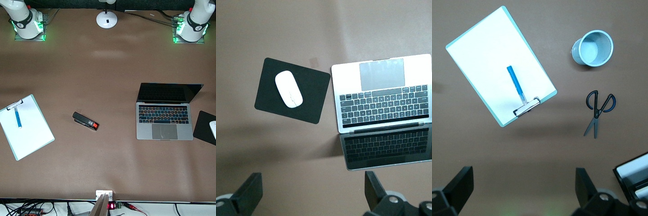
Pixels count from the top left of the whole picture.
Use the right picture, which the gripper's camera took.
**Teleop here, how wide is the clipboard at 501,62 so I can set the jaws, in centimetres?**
The clipboard at 501,62: about 22.2 centimetres.

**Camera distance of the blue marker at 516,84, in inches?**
Looks like 21.4 inches.

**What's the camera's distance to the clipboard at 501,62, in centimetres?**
Its depth is about 54.4 centimetres.

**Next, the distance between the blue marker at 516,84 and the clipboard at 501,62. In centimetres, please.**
roughly 8.3 centimetres

